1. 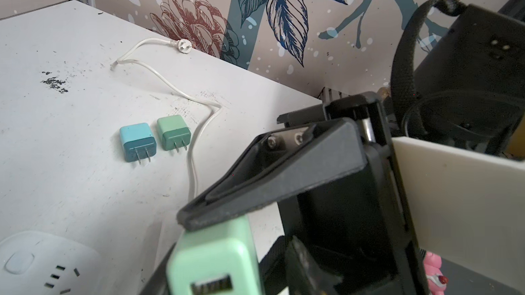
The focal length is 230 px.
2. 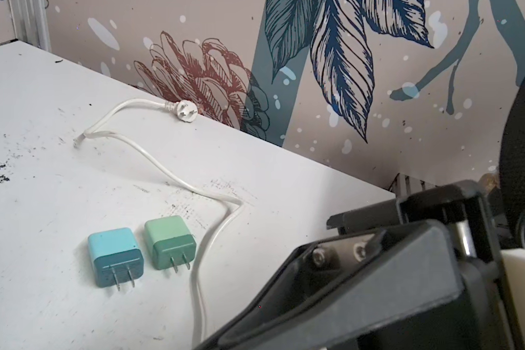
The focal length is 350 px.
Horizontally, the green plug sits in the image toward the left.
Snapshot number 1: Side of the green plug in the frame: left.
